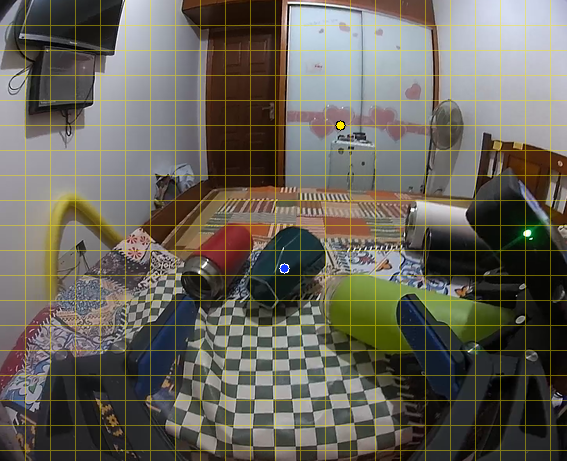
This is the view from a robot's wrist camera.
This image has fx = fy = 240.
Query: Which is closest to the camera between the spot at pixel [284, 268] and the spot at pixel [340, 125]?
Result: the spot at pixel [284, 268]
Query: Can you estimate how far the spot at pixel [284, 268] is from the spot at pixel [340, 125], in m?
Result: 2.100 meters
